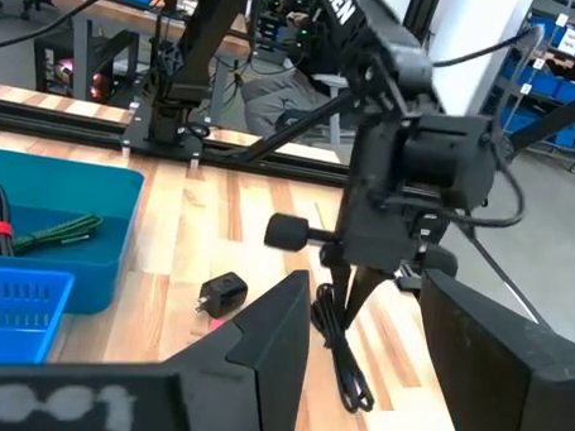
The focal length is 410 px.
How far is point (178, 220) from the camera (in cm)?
55.6
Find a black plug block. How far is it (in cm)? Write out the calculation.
Position in the image: (224, 291)
Opposite edges: (195, 309), (244, 282)
Size in the image = √((244 − 195)² + (309 − 282)²) = 56 px
Actual size ≈ 5.8 cm
Distance = focal length × actual size / size in the image = 410 × 5.8 / 56 = 42.5 cm
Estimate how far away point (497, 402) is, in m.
0.068
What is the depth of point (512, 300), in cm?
237.8
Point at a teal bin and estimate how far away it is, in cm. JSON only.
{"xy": [58, 190], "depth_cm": 48.4}
